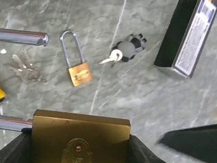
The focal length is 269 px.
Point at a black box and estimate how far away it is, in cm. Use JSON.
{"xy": [192, 20], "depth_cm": 40.6}
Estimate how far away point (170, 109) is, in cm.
46.6
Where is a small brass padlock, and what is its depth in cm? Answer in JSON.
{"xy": [78, 70], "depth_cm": 35.9}
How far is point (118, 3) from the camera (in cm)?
38.4
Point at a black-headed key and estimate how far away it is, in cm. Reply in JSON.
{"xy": [128, 50], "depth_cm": 38.0}
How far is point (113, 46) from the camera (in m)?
0.39
